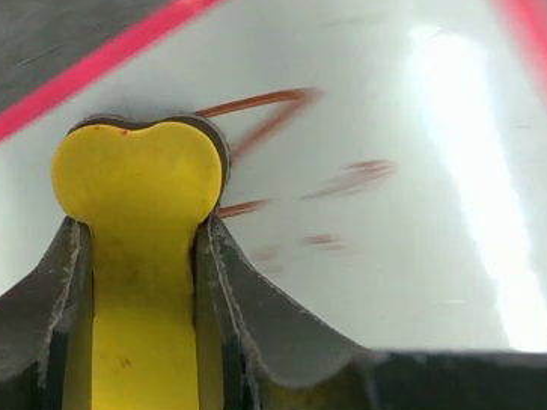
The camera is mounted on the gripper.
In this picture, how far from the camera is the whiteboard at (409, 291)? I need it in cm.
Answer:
14.5 cm
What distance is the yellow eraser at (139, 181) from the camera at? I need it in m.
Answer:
0.131 m
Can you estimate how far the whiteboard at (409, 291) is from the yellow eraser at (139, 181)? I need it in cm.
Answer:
6.1 cm
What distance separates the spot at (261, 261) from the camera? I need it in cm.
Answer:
14.9 cm
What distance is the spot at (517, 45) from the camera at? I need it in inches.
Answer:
5.2 in
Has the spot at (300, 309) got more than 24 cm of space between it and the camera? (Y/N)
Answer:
N
